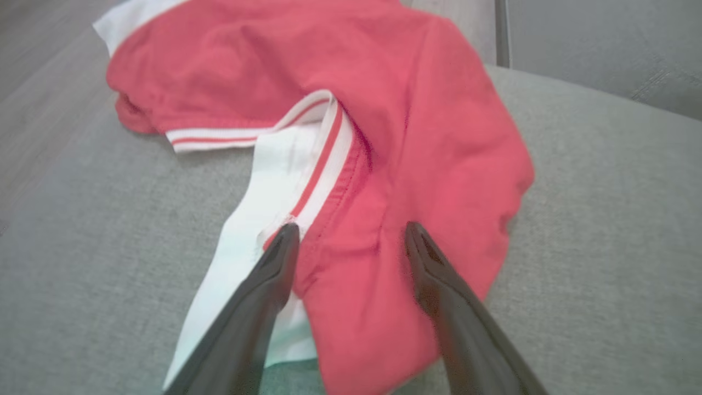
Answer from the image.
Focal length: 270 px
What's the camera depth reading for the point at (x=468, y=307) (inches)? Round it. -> 3 inches.
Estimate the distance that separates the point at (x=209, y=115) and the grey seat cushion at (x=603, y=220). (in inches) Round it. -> 9 inches.
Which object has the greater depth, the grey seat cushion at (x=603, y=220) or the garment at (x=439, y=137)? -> The grey seat cushion.
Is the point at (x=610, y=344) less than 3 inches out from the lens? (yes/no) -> No.
